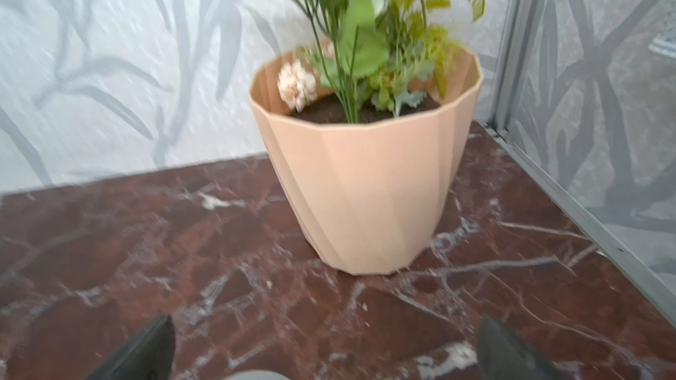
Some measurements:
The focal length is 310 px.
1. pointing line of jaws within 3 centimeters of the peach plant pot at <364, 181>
nope
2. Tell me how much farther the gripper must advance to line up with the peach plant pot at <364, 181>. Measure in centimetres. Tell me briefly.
Estimated 13.2 centimeters.
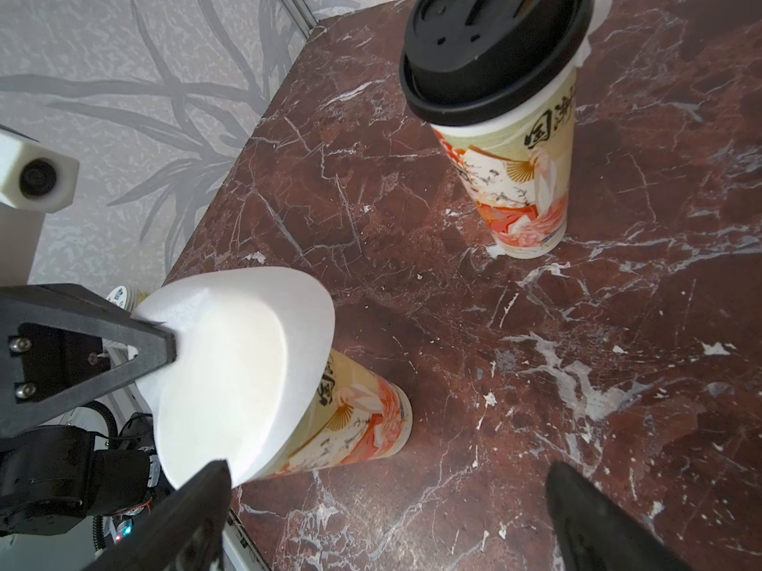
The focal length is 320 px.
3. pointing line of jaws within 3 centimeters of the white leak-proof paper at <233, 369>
nope
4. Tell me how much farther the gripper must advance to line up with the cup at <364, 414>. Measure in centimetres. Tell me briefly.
Estimated 8.6 centimeters.
